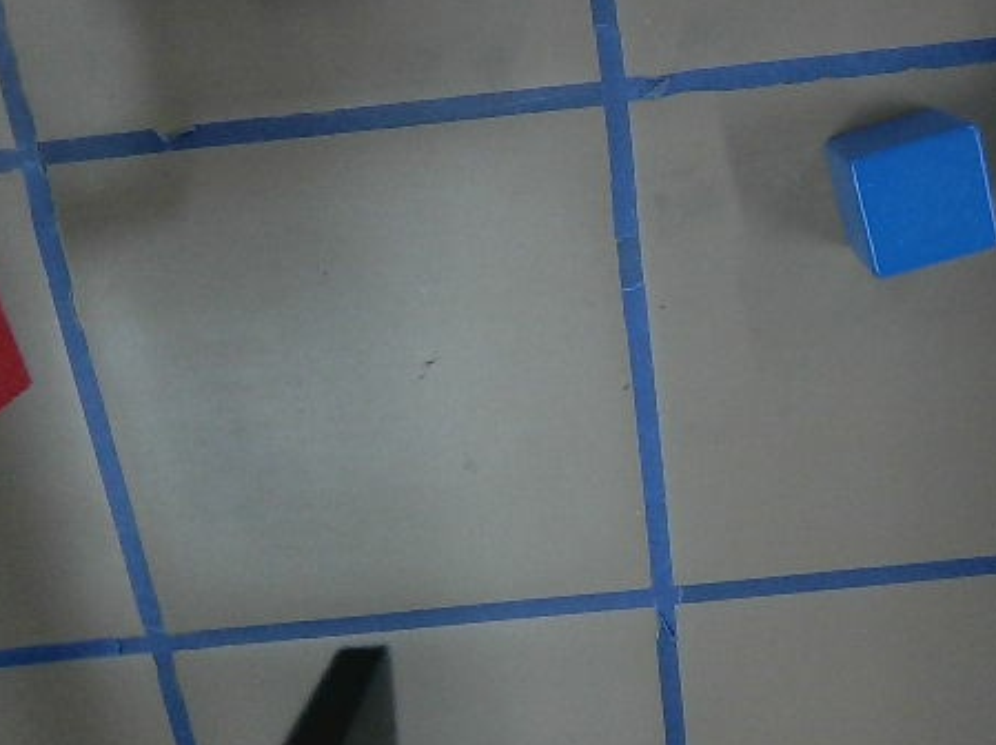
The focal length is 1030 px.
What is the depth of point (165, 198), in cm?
43.4
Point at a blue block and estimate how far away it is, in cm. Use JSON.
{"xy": [912, 171], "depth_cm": 38.2}
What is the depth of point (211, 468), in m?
0.469
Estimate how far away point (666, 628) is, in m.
0.495
